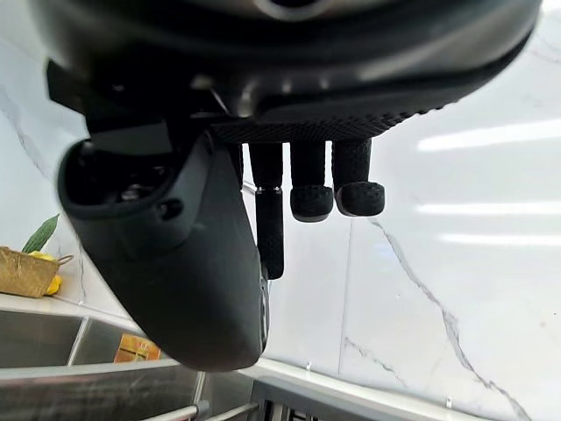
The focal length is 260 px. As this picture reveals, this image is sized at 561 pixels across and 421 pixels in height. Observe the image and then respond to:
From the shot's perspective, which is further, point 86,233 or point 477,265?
point 477,265

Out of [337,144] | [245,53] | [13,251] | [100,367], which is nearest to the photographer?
[245,53]

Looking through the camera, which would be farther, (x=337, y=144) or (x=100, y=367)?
(x=100, y=367)

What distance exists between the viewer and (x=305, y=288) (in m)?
0.52

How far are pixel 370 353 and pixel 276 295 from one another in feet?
0.66

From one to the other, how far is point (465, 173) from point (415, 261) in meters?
0.19

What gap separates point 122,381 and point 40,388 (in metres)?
0.08

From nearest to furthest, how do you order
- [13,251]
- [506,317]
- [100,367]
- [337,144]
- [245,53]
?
[245,53]
[337,144]
[100,367]
[506,317]
[13,251]

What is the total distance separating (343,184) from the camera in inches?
5.18

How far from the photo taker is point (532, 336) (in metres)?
0.36

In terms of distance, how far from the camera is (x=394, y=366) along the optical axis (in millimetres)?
416

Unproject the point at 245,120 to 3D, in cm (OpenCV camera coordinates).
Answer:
(-0.9, -2.2, 6.2)

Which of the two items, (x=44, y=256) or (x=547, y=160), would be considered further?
(x=44, y=256)

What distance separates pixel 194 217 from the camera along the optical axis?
0.05 metres

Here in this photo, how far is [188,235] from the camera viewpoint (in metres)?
0.05

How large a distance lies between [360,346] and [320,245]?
193 millimetres

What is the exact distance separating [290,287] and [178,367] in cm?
24.6

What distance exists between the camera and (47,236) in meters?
0.79

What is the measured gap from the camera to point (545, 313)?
1.206 feet

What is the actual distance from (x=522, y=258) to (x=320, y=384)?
14.18 inches

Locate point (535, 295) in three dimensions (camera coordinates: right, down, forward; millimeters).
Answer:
(359, 117, 380)

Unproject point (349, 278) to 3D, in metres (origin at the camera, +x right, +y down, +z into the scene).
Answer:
(0.117, 0.120, 0.495)

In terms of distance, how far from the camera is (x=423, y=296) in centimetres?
43.7
